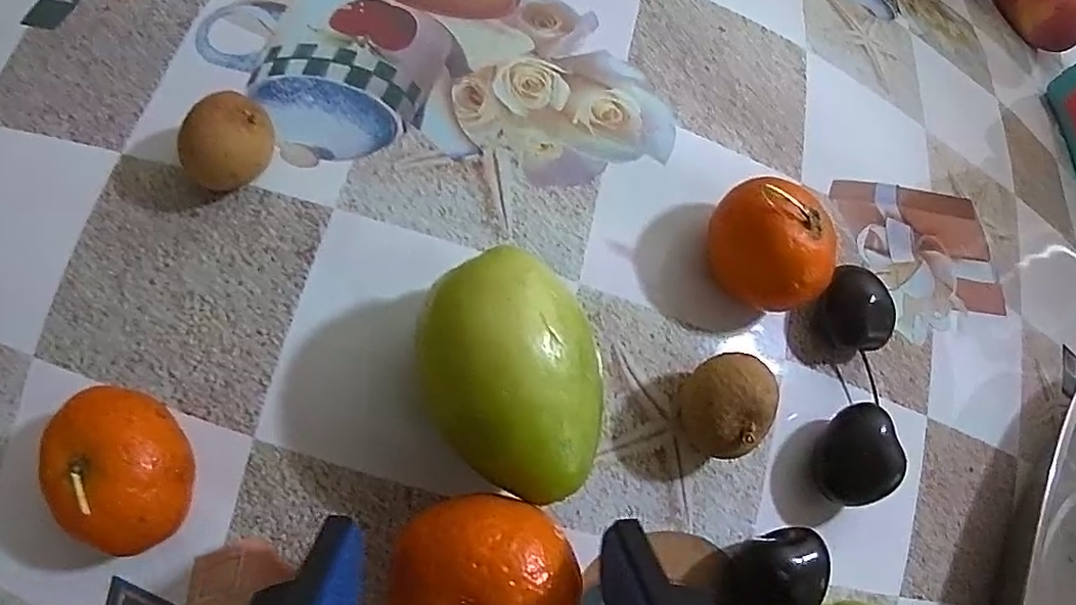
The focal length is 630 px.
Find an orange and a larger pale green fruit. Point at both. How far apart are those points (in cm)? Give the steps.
Orange: pixel (484, 588), depth ≈ 10.9 cm
Larger pale green fruit: pixel (512, 373), depth ≈ 11.6 cm
Offset across the image ≈ 3.9 cm
Depth offset = 11.6 − 10.9 = 0.7 cm
Straight-line distance = √(offset across the image² + depth offset²) = √(3.9² + 0.7²) = 4.0 cm
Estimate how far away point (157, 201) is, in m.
0.146
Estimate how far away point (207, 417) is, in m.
0.138
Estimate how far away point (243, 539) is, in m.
0.135
